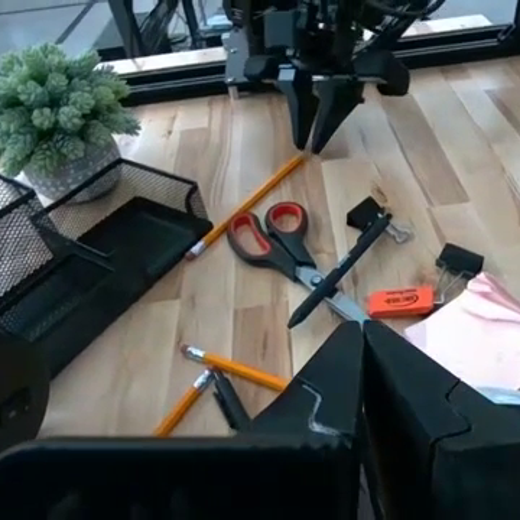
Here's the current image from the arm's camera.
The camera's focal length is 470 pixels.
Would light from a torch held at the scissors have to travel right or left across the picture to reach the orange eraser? right
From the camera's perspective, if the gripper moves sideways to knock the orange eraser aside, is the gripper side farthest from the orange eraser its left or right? left
